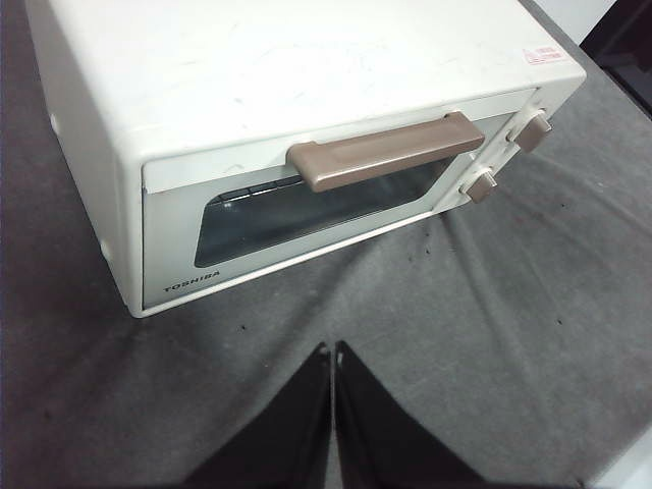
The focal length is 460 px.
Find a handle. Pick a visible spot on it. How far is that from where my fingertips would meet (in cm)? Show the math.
Where the fingertips would meet: at (337, 356), depth ≈ 12.3 cm
Handle: at (338, 163), depth ≈ 24.7 cm
Forward = object depth - fingertip depth = 24.7 - 12.3 = 12.4 cm
Right of the fingertips ≈ 0.2 cm
Down from the fingertips ≈ -7.3 cm
Total distance = sqrt(forward^2 + right^2 + down^2) = sqrt(12.4^2 + 0.2^2 + (-7.3)^2) = 14.4 cm
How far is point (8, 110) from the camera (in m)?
0.428
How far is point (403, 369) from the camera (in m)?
0.417
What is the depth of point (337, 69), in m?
0.267
